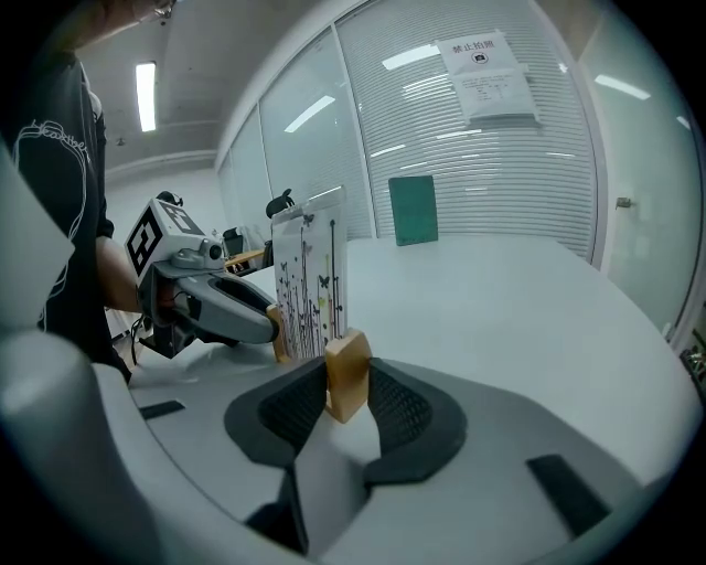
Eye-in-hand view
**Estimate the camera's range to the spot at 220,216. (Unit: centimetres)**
296.4 cm.

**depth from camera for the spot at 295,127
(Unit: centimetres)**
104.3 cm.

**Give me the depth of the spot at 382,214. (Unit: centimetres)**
91.0 cm.

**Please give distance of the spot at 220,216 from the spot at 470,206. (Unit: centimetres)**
421.6 cm.

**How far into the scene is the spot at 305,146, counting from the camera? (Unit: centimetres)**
106.2 cm.

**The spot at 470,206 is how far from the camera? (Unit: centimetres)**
61.2 cm.

